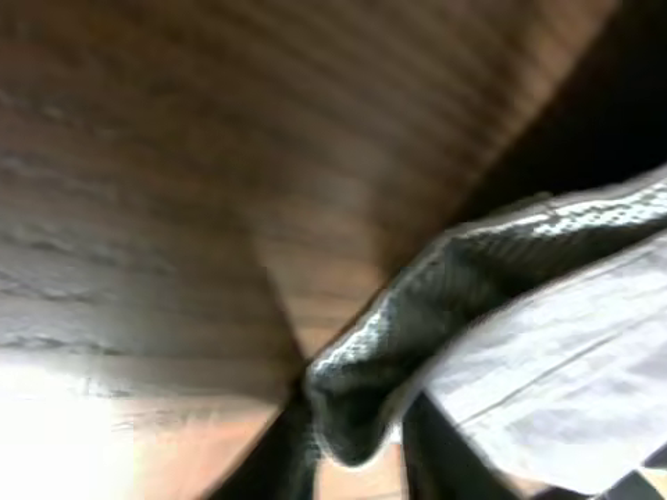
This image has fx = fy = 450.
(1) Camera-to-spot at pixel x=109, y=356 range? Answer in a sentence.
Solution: It's about 0.064 meters away.
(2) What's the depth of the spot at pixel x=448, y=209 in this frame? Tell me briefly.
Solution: Depth: 0.074 meters.
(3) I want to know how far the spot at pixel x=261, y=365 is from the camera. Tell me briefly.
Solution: Around 0.081 meters.
